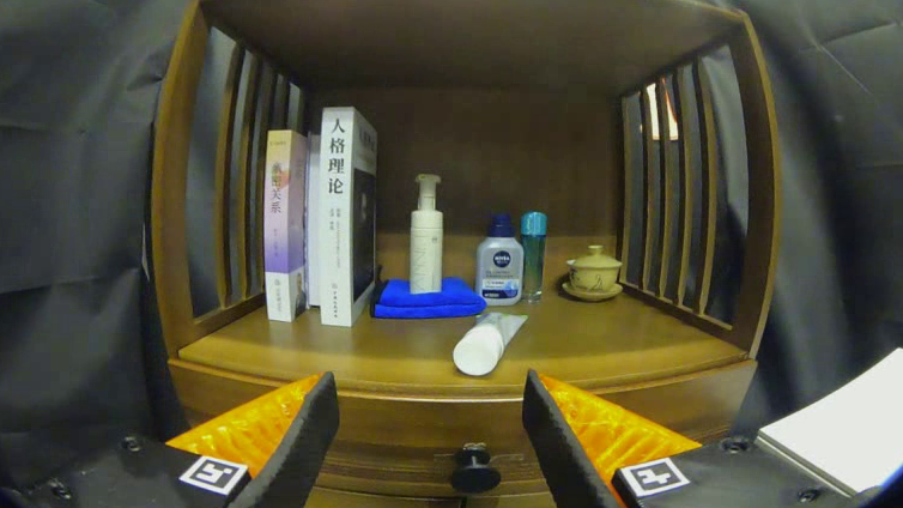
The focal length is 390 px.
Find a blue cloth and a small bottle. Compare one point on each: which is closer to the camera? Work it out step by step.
Blue cloth: at (452, 302), depth ≈ 46.0 cm
Small bottle: at (532, 224), depth ≈ 51.3 cm
Comparison: 46.0 < 51.3
Closer: blue cloth
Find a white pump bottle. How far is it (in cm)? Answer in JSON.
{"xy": [425, 260], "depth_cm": 51.5}
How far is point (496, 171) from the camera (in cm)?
61.3
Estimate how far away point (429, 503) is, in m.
0.262
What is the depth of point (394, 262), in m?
0.615
